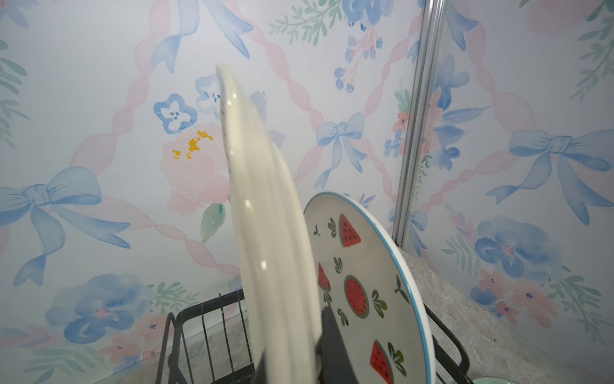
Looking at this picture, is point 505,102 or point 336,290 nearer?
point 336,290

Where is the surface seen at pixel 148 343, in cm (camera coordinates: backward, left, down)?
(-48.0, 34.5, 30.5)

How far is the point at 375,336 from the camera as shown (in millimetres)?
198

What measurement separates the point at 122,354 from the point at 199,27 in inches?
24.53

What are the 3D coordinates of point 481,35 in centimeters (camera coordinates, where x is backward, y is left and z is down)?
(-45.4, -37.9, -31.8)

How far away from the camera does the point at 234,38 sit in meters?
0.374

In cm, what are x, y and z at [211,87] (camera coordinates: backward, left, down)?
(-38.2, 16.1, -18.2)

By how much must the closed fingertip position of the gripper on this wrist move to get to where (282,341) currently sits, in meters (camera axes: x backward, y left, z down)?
(0.026, 0.005, -0.009)

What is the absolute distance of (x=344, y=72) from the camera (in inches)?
19.10

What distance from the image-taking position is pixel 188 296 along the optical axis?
490 mm

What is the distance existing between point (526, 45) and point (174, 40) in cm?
62.2

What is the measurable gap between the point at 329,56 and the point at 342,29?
0.187ft

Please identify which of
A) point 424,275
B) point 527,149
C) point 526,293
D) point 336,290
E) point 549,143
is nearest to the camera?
point 336,290

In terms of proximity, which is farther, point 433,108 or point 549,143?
point 433,108

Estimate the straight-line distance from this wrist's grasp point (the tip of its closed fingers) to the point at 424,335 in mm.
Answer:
94

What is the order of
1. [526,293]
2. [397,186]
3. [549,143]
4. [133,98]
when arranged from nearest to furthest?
[133,98] → [549,143] → [526,293] → [397,186]

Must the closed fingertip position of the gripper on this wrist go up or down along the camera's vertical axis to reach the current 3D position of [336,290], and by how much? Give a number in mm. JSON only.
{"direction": "down", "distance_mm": 53}

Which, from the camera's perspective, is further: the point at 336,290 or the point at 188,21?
the point at 188,21

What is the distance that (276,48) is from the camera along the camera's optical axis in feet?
1.339

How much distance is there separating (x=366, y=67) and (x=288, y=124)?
0.229 metres

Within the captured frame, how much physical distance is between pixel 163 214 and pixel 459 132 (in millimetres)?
692

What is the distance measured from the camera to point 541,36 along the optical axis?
38.2 centimetres

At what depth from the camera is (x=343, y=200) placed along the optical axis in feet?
0.653

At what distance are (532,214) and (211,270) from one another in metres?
0.701

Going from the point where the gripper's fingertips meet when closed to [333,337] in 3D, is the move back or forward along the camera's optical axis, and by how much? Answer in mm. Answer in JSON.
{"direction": "back", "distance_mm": 19}

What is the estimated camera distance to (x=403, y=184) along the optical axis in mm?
687

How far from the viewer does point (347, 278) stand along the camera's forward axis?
231mm
